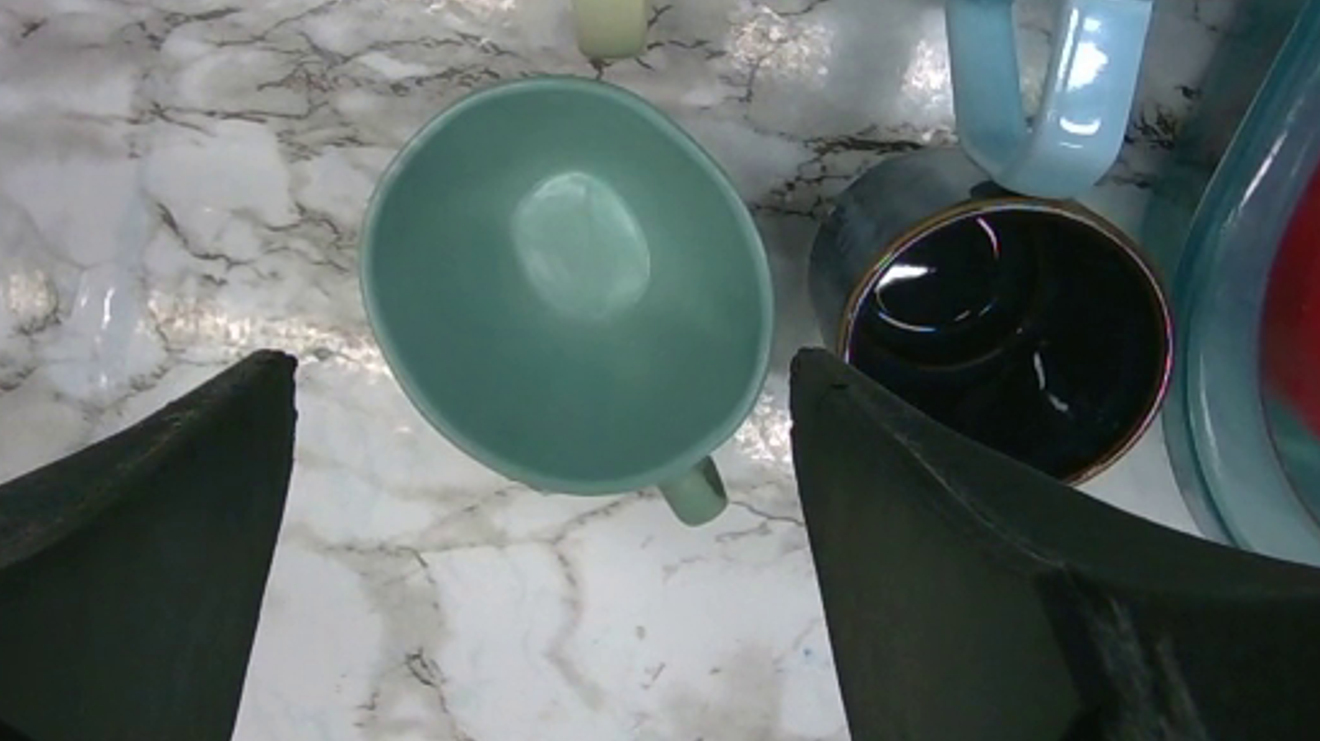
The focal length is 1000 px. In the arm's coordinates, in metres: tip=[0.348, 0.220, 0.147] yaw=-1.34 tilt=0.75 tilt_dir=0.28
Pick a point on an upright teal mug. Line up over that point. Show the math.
Upright teal mug: pixel (569, 283)
Going straight down, the gripper lands at: (581, 256)
Offset right in the image ≈ -0.004 m
Offset up in the image ≈ -0.007 m
Image right, in the arm's axes = (cos(yaw), sin(yaw)) = (cos(-1.34), sin(-1.34)) = (0.229, -0.973)
Image up, in the arm's axes = (-sin(yaw), cos(yaw)) = (0.973, 0.229)
Move = offset right · image right + offset up · image up = -0.004 · (0.229, -0.973) + (-0.007) · (0.973, 0.229) = (-0.008, 0.002) m
Target = tip + move = (0.348, 0.220) + (-0.008, 0.002) = (0.340, 0.222) m
Distance to move = √((-0.008)² + 0.002²) = 0.008 m
Lined up before moving (within 0.02 m)? 0.008 < 0.02, so yes
